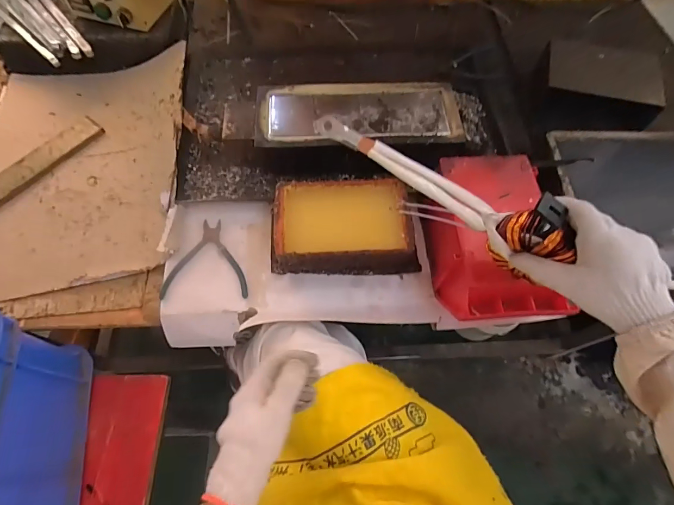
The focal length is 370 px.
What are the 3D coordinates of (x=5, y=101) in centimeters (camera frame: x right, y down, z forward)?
(-69.6, -31.8, 78.1)

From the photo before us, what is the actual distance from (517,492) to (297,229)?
1168 mm

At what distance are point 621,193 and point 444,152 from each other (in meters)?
0.361

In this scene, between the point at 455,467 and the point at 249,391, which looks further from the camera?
the point at 455,467

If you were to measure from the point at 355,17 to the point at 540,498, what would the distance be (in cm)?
150.3

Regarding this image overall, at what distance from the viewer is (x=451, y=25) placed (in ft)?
2.971

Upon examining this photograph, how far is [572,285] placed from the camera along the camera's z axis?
0.352m

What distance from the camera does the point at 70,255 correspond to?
0.626m

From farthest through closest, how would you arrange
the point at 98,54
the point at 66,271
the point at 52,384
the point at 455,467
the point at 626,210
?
1. the point at 98,54
2. the point at 626,210
3. the point at 66,271
4. the point at 52,384
5. the point at 455,467

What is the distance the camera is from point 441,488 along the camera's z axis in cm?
39.9

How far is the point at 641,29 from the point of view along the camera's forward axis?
0.986 meters

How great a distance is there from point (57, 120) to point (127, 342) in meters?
0.728

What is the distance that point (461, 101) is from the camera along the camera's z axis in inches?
25.92

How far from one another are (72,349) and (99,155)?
14.72 inches

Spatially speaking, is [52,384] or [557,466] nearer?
[52,384]

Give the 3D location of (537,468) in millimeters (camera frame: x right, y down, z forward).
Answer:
(655, 704, 1213)

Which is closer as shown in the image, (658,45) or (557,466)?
(658,45)

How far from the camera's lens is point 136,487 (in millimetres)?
517

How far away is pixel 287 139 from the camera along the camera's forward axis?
604 millimetres

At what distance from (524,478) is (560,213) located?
1.194 metres

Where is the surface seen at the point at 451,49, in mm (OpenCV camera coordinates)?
(255, -454, 830)

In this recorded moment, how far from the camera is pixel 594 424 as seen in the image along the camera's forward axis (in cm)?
125.6

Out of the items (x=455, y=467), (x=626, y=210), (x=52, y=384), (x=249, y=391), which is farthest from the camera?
(x=626, y=210)
